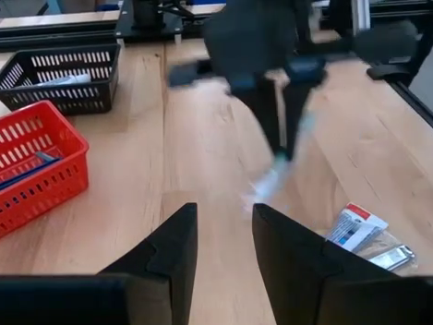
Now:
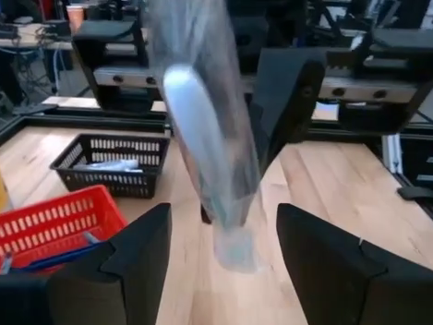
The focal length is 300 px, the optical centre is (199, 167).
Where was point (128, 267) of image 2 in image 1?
on the gripper
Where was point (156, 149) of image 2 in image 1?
[107, 58]
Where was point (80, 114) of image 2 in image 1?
[17, 34]
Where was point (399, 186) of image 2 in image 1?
[368, 67]
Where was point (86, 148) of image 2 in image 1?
[27, 67]
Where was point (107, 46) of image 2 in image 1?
out of view
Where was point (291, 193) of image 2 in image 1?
hidden
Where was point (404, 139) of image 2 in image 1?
[375, 19]
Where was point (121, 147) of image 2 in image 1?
[67, 61]
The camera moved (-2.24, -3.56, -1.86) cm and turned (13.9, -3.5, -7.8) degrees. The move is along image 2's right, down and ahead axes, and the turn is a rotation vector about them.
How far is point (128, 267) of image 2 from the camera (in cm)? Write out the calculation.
In image 1: it moves with the camera, so can't triangulate
Depth ≈ 6.3 cm
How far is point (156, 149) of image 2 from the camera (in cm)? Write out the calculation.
In image 1: (107, 58)
Lens distortion: small
With the camera's turn undone = (107, 58) rotated by (-13.9, 3.5, 7.8) degrees = (141, 127)
Shift in y = 127 - 149 = -22 px
Pixels from centre = 127 - 167 = -40 px
Depth = (focal length · move down - pixels from centre · move ahead) / shift = (300 · (-3.56) - (-40) · (-1.86)) / (-22) = (-1068 - 74.4) / (-22) = -1142.4 / (-22) = 51.9 cm
